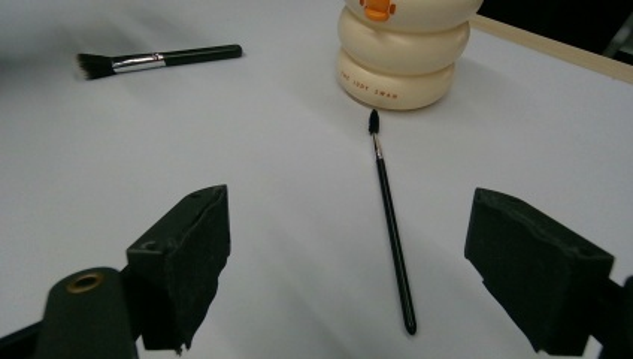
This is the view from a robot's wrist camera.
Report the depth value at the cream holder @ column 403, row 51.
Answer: It's about 222 millimetres away.
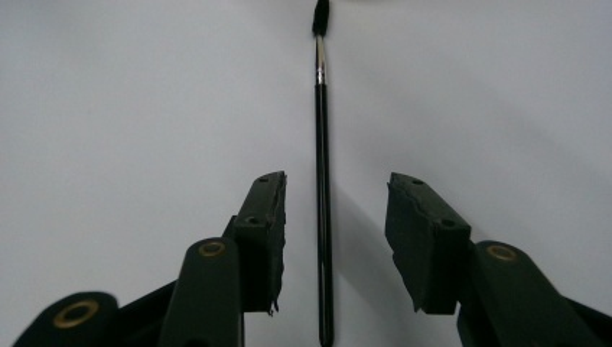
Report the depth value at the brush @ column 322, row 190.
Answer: It's about 135 millimetres away.
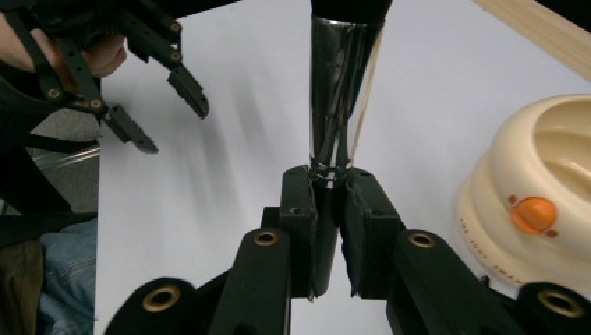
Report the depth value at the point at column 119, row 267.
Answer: It's about 255 millimetres away.
